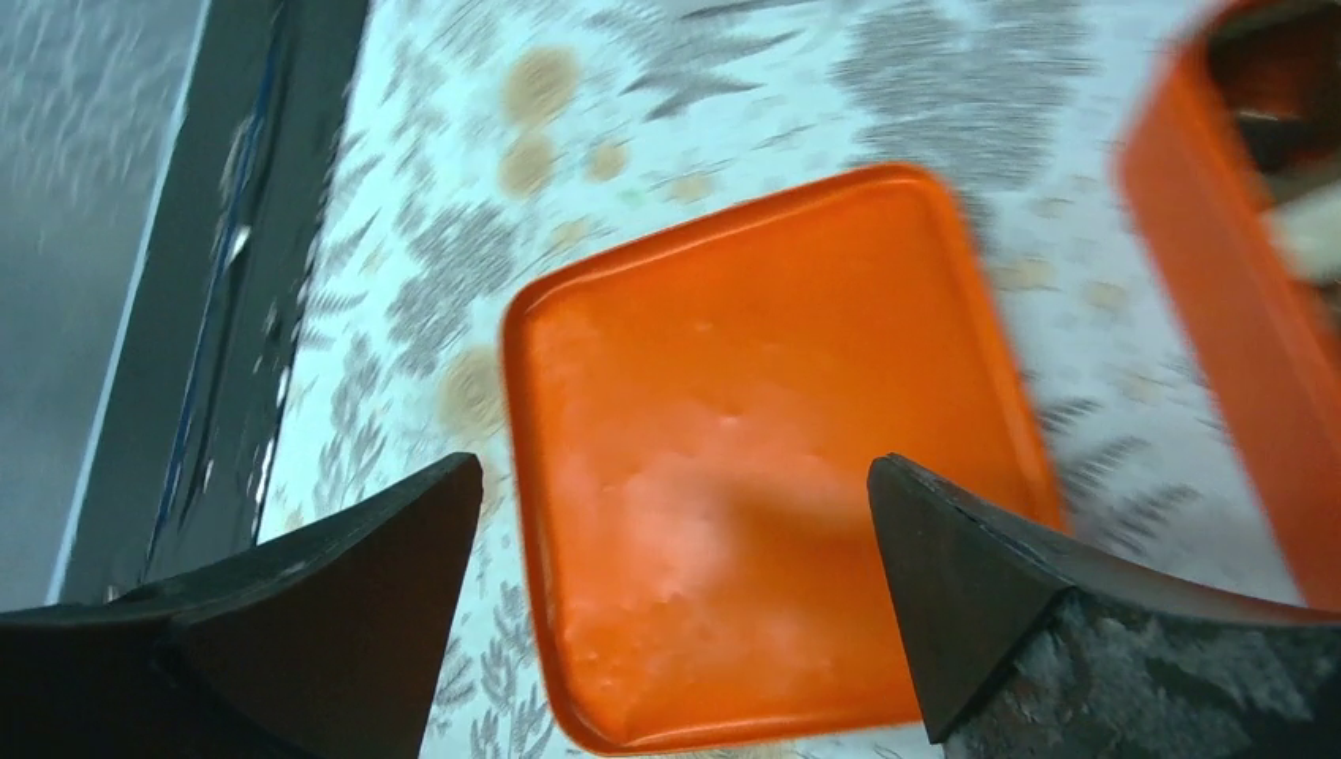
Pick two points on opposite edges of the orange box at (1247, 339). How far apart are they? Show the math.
Real span ≈ 15.8 cm
Opposite edges: (1185, 44), (1299, 586)
Span in pixels = √((1299 − 1185)² + (586 − 44)²) = 554 px
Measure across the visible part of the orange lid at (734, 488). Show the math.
Real span ≈ 19.1 cm
Opposite edges: (525, 548), (1027, 405)
Span in pixels = √((1027 − 525)² + (548 − 405)²) = 522 px
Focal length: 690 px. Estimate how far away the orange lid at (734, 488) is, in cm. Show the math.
Depth = focal length × real span ÷ span in pixels = 690 × 19.1 ÷ 522 = 25.2 cm
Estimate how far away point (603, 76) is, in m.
0.310
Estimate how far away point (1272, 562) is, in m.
0.202
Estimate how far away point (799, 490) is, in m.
0.246
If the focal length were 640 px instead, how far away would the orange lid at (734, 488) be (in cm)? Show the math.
Depth = focal length × real span ÷ span in pixels = 640 × 19.1 ÷ 522 = 23.4 cm
